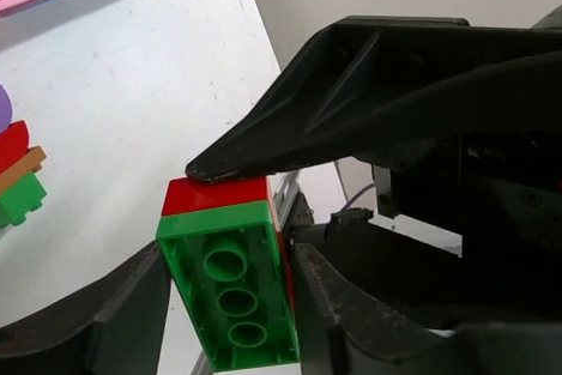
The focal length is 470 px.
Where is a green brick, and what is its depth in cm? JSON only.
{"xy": [221, 252], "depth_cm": 14.1}
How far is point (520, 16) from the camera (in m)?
0.719
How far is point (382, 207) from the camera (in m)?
0.214
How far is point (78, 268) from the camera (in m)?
0.364
